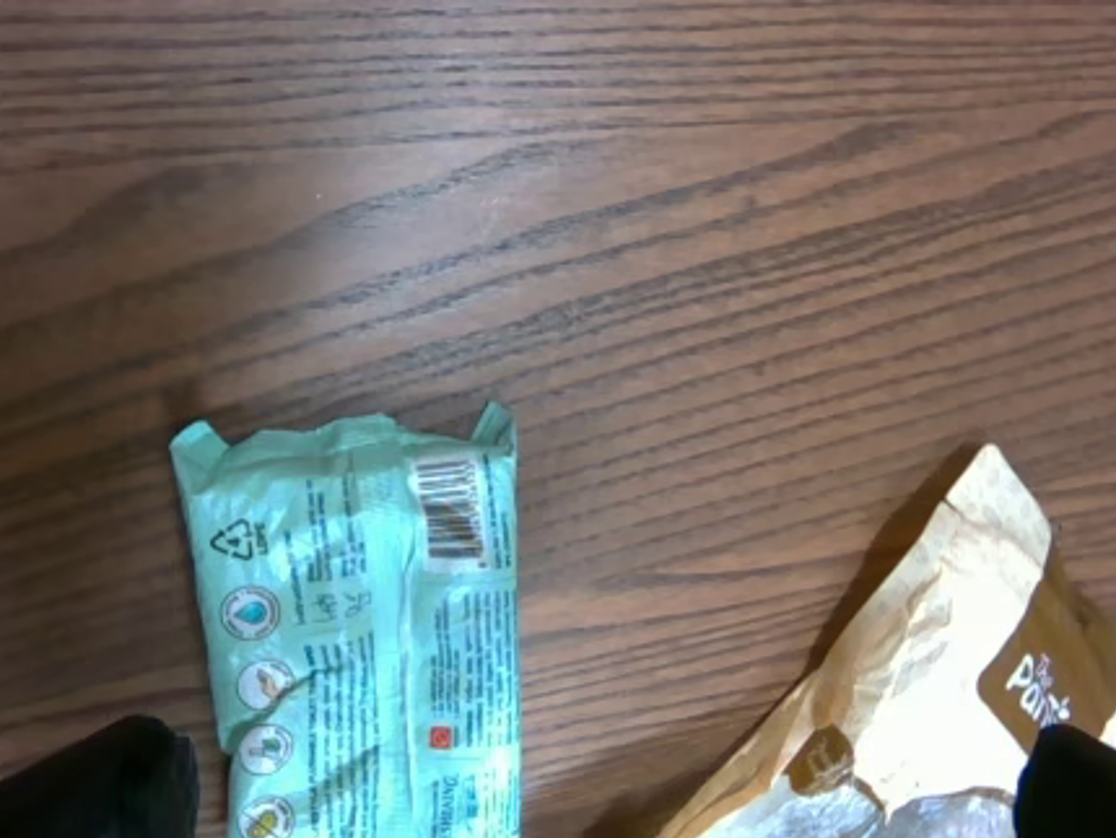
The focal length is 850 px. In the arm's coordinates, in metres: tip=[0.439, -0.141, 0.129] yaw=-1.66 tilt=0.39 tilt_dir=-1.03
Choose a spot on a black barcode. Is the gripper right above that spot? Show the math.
Black barcode: at (447, 476)
Going straight down, the gripper lands at: (431, 508)
Offset right in the image: about 0.004 m
Offset up in the image: about 0.006 m
Image right, in the arm's axes = (cos(yaw), sin(yaw)) = (cos(-1.66), sin(-1.66)) = (-0.089, -0.996)
Image up, in the arm's axes = (-sin(yaw), cos(yaw)) = (0.996, -0.089)
Move = offset right * image right + offset up * image up = 0.004 * (-0.089, -0.996) + 0.006 * (0.996, -0.089) = (0.006, -0.005) m
Goal = tip + move = (0.439, -0.141) + (0.006, -0.005) = (0.445, -0.146) m
Distance to move = sqrt(0.006^2 + (-0.005)^2) = 0.008 m
Lined up (within 0.02 m)? 0.008 < 0.02, so yes
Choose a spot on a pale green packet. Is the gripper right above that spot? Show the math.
Pale green packet: at (351, 517)
Going straight down, the gripper lands at: (431, 508)
Offset right in the image: about -0.018 m
Offset up in the image: about -0.001 m
Image right, in the arm's axes = (cos(yaw), sin(yaw)) = (cos(-1.66), sin(-1.66)) = (-0.089, -0.996)
Image up, in the arm's axes = (-sin(yaw), cos(yaw)) = (0.996, -0.089)
Move = offset right * image right + offset up * image up = -0.018 * (-0.089, -0.996) + (-0.001) * (0.996, -0.089) = (0.001, 0.018) m
Goal = tip + move = (0.439, -0.141) + (0.001, 0.018) = (0.440, -0.123) m
Distance to move = sqrt(0.001^2 + 0.018^2) = 0.018 m
Lined up (within 0.02 m)? 0.018 < 0.02, so yes
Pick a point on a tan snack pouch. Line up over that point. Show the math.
Tan snack pouch: at (847, 834)
Going straight down, the gripper lands at: (431, 508)
Offset right in the image: about 0.124 m
Offset up in the image: about -0.112 m
Image right, in the arm's axes = (cos(yaw), sin(yaw)) = (cos(-1.66), sin(-1.66)) = (-0.089, -0.996)
Image up, in the arm's axes = (-sin(yaw), cos(yaw)) = (0.996, -0.089)
Move = offset right * image right + offset up * image up = 0.124 * (-0.089, -0.996) + (-0.112) * (0.996, -0.089) = (-0.123, -0.114) m
Goal = tip + move = (0.439, -0.141) + (-0.123, -0.114) = (0.316, -0.255) m
Distance to move = sqrt((-0.123)^2 + (-0.114)^2) = 0.168 m
Lined up before the move (within 0.02 m)? 0.168 >= 0.02, so no
